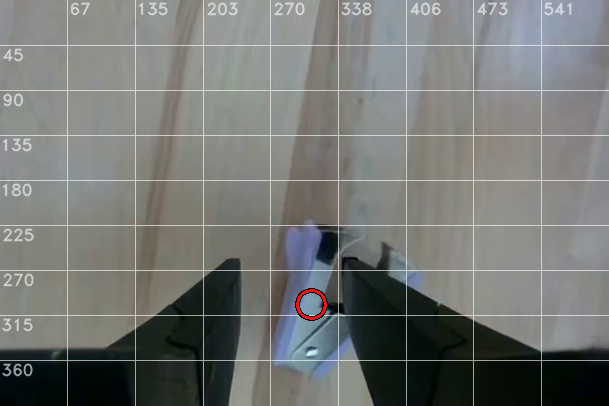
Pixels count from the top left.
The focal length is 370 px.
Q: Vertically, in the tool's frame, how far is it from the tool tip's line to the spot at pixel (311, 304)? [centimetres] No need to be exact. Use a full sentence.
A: To line the gripper up with the spot at pixel (311, 304) in its own frame, it must move 2 centimetres down.
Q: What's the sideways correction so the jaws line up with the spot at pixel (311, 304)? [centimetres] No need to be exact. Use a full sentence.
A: The arm's lateral step to align the jaws with the spot at pixel (311, 304) is 1 centimetre to the right.
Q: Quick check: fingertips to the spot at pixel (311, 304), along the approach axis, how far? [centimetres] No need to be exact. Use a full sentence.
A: Looking down the gripper's axis, the fingertips are behind the spot at pixel (311, 304) by 1 centimetre.
